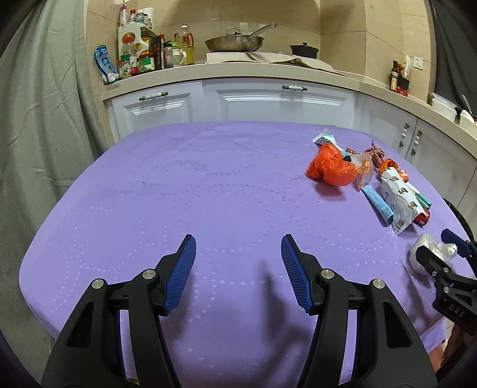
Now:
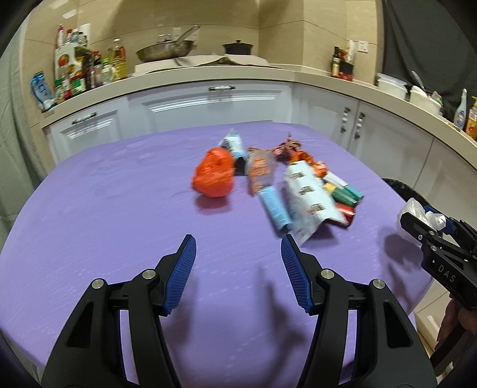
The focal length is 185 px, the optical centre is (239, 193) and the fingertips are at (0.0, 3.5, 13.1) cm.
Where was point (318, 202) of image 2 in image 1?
[413, 201]
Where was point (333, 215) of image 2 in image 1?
[422, 212]
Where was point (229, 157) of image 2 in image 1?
[339, 154]
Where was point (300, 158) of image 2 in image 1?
[390, 165]
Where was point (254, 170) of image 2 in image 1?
[364, 168]
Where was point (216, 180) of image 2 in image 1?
[346, 171]
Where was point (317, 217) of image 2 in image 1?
[414, 211]
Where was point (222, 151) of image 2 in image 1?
[333, 147]
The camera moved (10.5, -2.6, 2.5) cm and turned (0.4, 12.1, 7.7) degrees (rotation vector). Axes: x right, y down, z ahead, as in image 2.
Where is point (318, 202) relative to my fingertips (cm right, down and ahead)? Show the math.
In image 1: (413, 201)
Lens distortion: too large to triangulate
Estimated depth ~ 17.5 cm
Right of the camera ~ 8.0 cm
Down from the camera ~ 0.9 cm
From the fingertips = (right, down, depth) - fingertips = (8.0, 0.9, 17.5) - (0.0, 3.5, 13.1) = (8.0, -2.6, 4.4) cm
Between the fingers? no
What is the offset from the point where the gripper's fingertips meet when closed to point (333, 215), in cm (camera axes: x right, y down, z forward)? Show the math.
In image 1: (422, 212)
Lens distortion: too large to triangulate
Estimated depth ~ 16.1 cm
Right of the camera ~ 9.1 cm
Down from the camera ~ 2.1 cm
From the fingertips = (right, down, depth) - fingertips = (9.1, 2.1, 16.1) - (0.0, 3.5, 13.1) = (9.1, -1.4, 3.0) cm
Between the fingers? no
